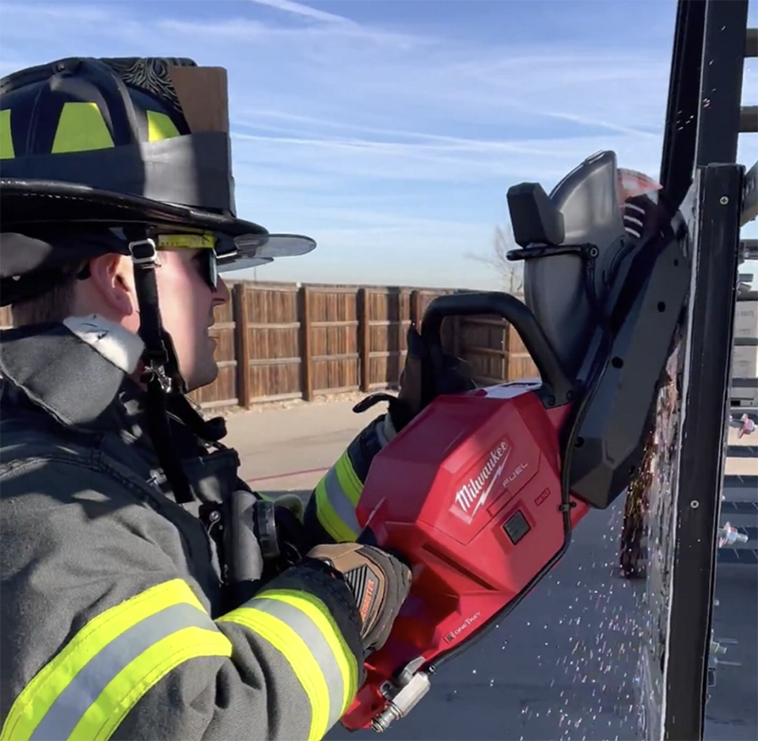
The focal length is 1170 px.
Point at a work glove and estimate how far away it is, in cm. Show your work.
Location: (416, 382)
Edges: (359, 412), (458, 357)
Size in pixels = sqrt((458 - 359)^2 + (412 - 357)^2) = 113 px
Real size ≈ 13.6 cm
Depth = focal length * real size / size in pixels = 1170 * 13.6 / 113 = 140.8 cm
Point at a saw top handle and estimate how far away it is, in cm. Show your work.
Location: (510, 316)
Edges: (434, 298), (572, 382)
Size in pixels = sqrt((572 - 434)^2 + (382 - 298)^2) = 162 px
Real size ≈ 17.7 cm
Depth = focal length * real size / size in pixels = 1170 * 17.7 / 162 = 127.8 cm
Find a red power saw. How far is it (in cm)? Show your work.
Location: (526, 436)
Edges: (374, 730), (640, 199)
Size in pixels = sqrt((640 - 374)^2 + (730 - 199)^2) = 594 px
Real size ≈ 63.8 cm
Depth = focal length * real size / size in pixels = 1170 * 63.8 / 594 = 125.7 cm
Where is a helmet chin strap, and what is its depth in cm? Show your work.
Location: (163, 370)
Edges: (136, 228), (188, 501)
Size in pixels = sqrt((188 - 136)^2 + (501 - 228)^2) = 278 px
Real size ≈ 26.9 cm
Depth = focal length * real size / size in pixels = 1170 * 26.9 / 278 = 113.2 cm
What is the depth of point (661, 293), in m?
1.234
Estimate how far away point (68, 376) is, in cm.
106.1
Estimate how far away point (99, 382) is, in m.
1.074
